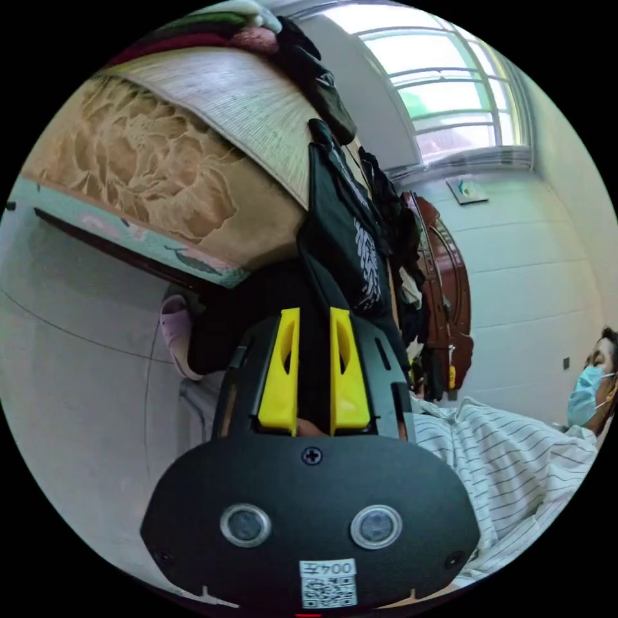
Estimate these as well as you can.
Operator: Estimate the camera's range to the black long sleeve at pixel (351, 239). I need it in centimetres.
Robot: 41.9 cm
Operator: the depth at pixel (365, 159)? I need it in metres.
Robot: 0.953 m
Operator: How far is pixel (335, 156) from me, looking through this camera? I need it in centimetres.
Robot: 45.9 cm
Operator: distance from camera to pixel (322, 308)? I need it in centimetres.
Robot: 24.3 cm
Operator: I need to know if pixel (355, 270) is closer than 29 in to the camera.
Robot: yes
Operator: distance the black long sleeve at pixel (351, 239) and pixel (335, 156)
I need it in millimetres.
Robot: 336 mm
